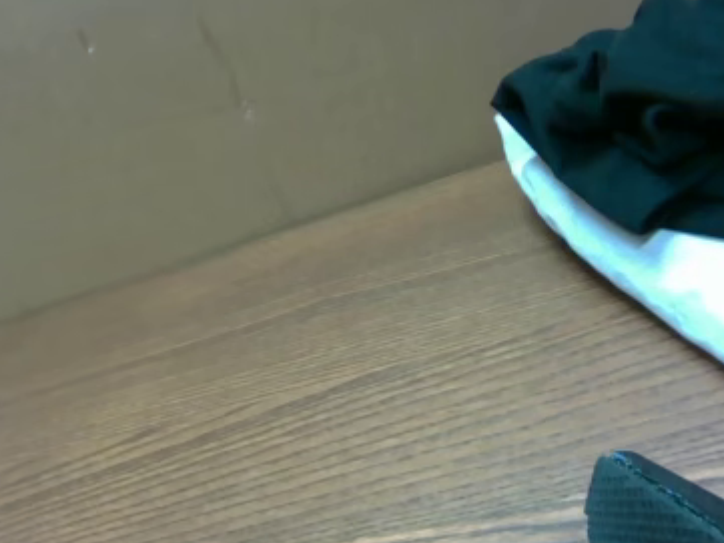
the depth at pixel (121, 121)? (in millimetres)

576 mm.

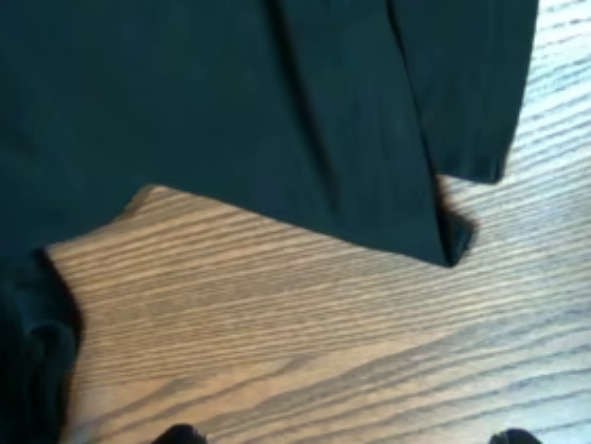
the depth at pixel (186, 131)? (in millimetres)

317 mm.

